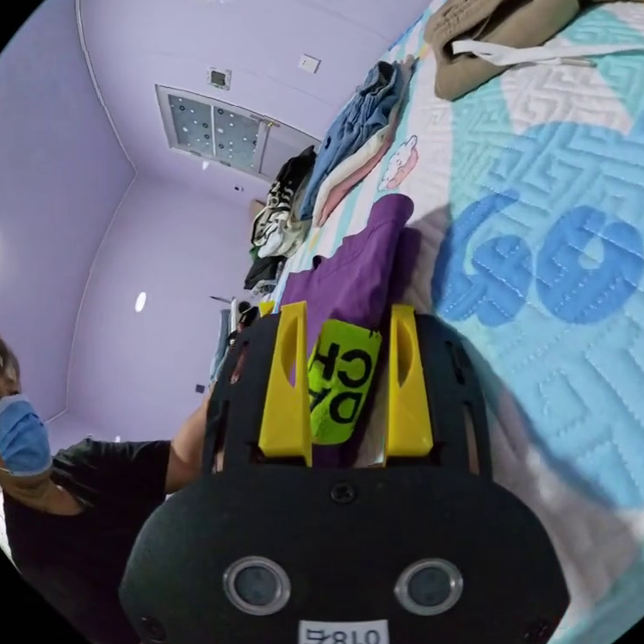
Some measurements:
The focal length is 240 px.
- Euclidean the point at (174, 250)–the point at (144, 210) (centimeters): 73
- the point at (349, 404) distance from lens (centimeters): 15
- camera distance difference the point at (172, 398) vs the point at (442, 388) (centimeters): 260
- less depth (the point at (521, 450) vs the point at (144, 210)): point at (521, 450)
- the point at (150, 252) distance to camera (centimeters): 253
